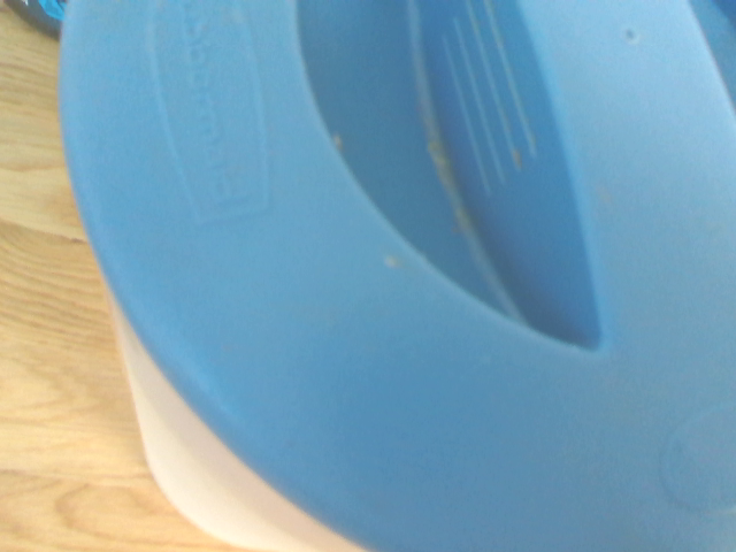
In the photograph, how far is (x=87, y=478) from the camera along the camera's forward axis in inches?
11.29

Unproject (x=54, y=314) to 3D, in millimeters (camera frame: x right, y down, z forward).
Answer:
(-136, 16, 306)

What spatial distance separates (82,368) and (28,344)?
24 mm

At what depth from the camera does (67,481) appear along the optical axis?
0.933 feet

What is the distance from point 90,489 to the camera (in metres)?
0.286

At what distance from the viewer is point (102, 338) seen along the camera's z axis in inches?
12.12

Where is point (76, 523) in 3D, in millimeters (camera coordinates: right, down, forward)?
(-116, 98, 280)

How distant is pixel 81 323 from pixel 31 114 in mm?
107

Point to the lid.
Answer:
(380, 266)

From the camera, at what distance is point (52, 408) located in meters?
0.292

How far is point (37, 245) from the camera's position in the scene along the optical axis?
12.36 inches

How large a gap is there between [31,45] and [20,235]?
0.102 m

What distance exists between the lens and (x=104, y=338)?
0.308 meters

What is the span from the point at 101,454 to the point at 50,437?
0.022 m

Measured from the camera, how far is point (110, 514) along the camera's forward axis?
28.5 centimetres
